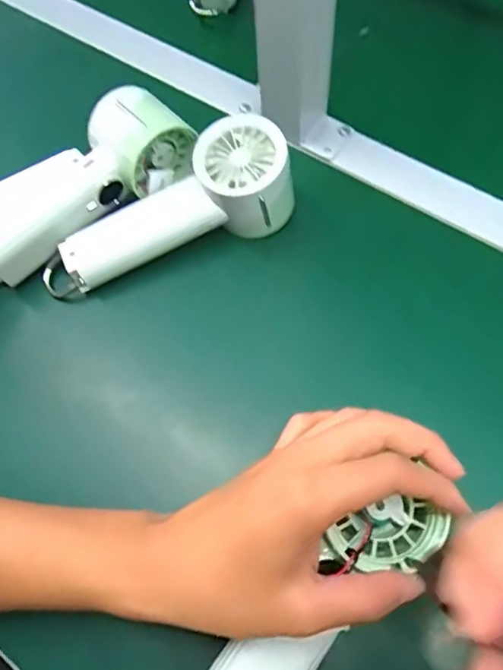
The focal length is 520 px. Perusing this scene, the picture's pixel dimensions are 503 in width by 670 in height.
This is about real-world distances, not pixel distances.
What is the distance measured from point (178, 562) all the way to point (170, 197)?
0.236 meters

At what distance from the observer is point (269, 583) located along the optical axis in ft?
0.733

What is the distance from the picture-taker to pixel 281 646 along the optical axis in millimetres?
253

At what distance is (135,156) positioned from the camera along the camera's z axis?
0.356 meters

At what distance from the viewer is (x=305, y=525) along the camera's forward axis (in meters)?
0.222

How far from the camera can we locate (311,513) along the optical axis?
0.221m

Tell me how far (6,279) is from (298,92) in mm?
259

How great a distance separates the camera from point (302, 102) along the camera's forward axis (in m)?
0.406

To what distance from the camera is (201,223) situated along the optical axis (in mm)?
365

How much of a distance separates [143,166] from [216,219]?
65 millimetres

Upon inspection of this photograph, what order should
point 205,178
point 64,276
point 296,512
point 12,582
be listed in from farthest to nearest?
point 64,276
point 205,178
point 12,582
point 296,512

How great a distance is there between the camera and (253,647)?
25.3 cm

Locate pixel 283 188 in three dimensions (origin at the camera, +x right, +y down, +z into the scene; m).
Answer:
(0.022, -0.098, 0.347)

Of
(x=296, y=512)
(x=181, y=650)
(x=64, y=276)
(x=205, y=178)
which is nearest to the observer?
(x=296, y=512)

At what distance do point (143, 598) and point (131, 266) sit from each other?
0.724ft

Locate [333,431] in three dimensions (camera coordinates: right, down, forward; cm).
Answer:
(3.9, 4.6, 24.9)

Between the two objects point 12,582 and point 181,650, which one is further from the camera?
point 181,650

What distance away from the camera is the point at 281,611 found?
0.226 metres

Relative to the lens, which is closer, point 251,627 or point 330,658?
point 251,627

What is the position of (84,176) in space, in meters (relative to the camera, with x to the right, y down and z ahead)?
(-0.115, -0.110, 0.360)

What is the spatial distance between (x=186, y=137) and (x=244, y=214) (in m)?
0.082

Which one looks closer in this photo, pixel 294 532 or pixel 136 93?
pixel 294 532

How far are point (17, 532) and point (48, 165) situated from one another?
0.262m
